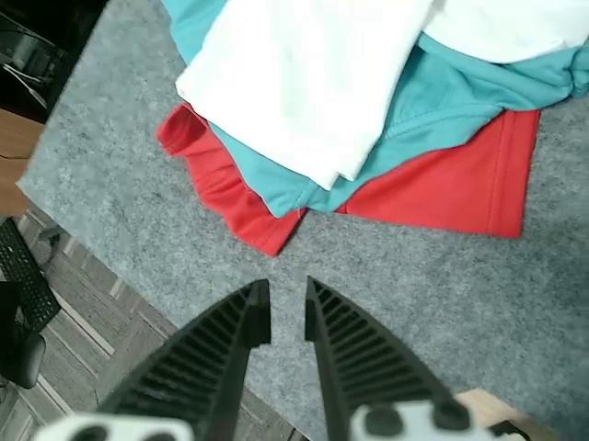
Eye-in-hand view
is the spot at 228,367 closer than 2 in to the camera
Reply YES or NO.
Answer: NO
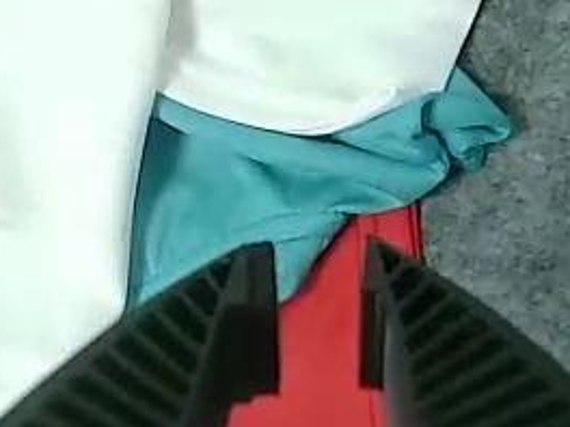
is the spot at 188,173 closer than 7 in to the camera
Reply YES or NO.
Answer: NO
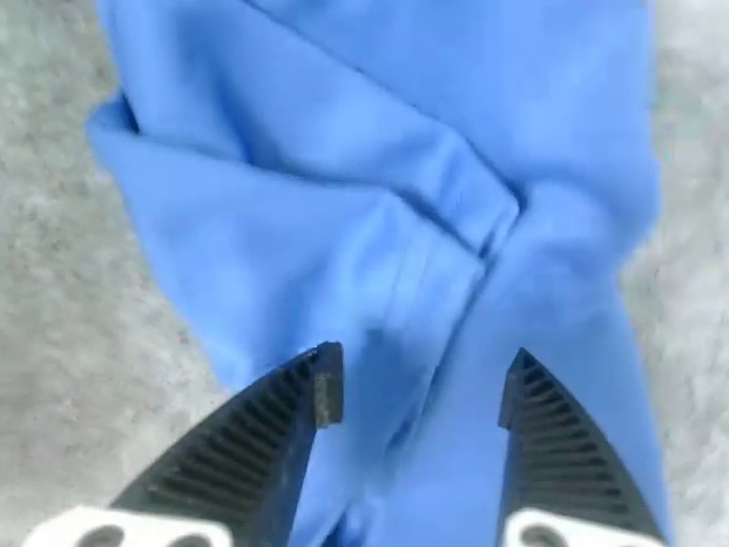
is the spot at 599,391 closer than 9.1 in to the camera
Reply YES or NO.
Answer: YES
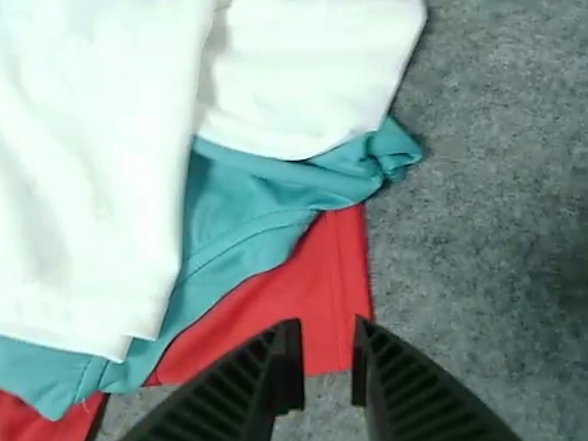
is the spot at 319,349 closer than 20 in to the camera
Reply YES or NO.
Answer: YES
